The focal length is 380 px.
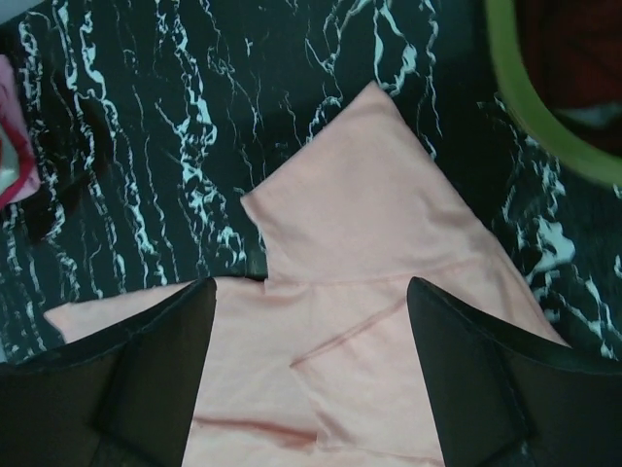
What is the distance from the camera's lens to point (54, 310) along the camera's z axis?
1.897 feet

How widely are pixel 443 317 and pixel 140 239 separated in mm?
454

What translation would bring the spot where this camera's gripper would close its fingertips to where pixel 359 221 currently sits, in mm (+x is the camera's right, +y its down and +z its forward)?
(44, -35, 213)

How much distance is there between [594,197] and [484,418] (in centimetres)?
27.8

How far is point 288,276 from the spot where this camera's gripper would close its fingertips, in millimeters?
257

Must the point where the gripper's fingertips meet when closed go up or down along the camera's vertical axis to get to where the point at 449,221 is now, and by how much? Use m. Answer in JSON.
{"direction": "up", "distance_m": 0.033}

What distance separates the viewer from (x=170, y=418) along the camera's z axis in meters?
0.10

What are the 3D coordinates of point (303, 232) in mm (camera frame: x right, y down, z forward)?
(-11, -6, 386)

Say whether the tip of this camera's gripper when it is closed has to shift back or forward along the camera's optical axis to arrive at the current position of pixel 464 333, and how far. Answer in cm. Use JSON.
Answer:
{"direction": "back", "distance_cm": 5.5}

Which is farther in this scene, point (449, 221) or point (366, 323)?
point (366, 323)

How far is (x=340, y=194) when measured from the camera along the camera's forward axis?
14.33 inches

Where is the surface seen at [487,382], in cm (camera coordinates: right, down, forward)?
(3.7, 3.1, 8.2)

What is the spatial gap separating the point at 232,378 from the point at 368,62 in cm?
37.7

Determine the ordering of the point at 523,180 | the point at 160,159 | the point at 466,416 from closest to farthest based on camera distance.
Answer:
1. the point at 466,416
2. the point at 523,180
3. the point at 160,159

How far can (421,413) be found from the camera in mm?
371

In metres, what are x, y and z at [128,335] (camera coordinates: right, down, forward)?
(-0.044, 0.023, 0.090)

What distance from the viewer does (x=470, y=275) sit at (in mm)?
328

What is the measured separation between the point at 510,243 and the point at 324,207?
168 millimetres

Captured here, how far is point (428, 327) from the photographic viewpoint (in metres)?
0.12

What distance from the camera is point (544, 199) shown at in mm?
301

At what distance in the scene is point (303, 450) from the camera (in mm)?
436

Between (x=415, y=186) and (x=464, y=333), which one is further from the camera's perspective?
(x=415, y=186)

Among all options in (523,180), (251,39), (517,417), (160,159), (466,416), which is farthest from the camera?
(160,159)

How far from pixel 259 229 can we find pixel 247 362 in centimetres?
16.0

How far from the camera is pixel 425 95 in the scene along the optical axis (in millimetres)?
320

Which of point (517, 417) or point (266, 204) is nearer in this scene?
point (517, 417)

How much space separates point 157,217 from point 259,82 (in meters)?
0.21
